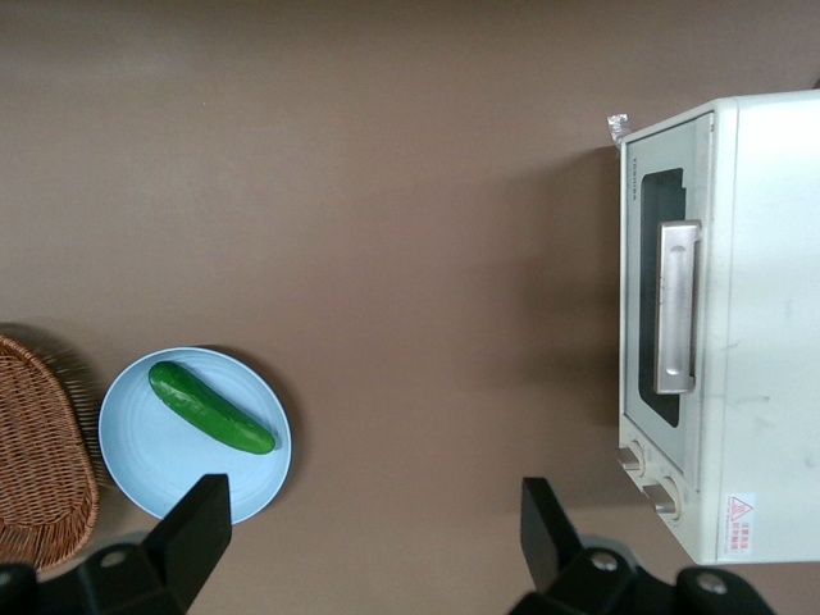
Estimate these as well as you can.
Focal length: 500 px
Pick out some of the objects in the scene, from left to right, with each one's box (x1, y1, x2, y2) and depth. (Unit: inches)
brown wicker basket: [0, 334, 99, 570], 23.6 in
light blue plate: [99, 347, 292, 524], 23.2 in
green cucumber: [149, 361, 275, 455], 21.3 in
white toaster oven: [619, 91, 820, 564], 14.5 in

